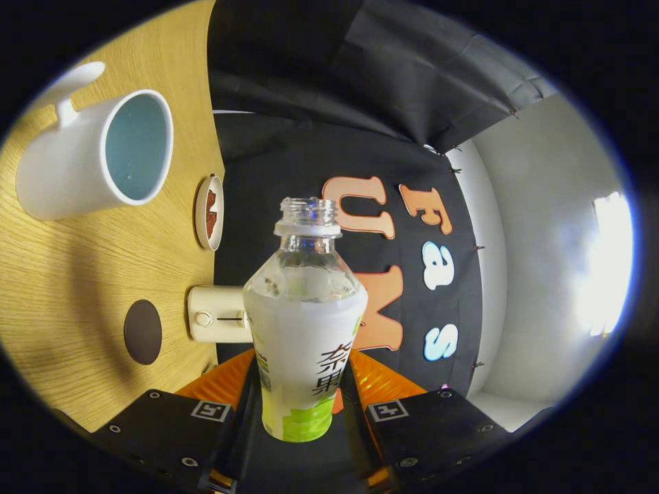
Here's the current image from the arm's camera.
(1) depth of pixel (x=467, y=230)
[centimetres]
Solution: 113.1 centimetres
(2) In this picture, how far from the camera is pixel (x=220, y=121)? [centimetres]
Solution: 77.2 centimetres
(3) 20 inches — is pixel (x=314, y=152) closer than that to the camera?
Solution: no
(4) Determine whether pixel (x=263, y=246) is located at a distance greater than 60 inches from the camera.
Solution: no
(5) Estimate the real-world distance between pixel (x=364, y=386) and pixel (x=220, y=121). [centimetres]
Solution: 111.2 centimetres
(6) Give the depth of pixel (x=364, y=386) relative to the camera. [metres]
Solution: 0.088 metres
